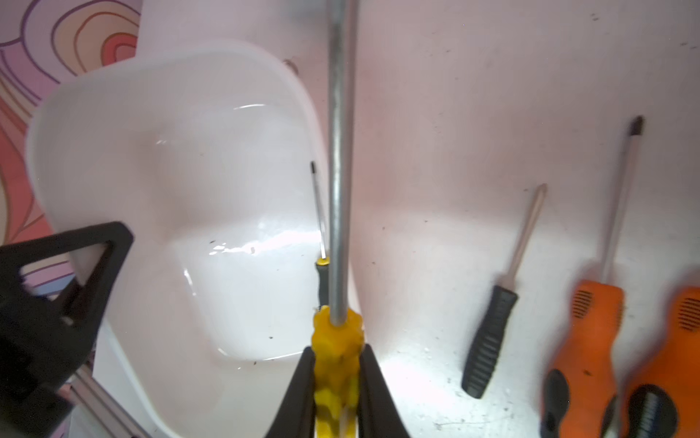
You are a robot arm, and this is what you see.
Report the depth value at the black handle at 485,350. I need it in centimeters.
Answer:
16.7 centimeters.
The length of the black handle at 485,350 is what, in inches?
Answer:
Maybe 2.9 inches.
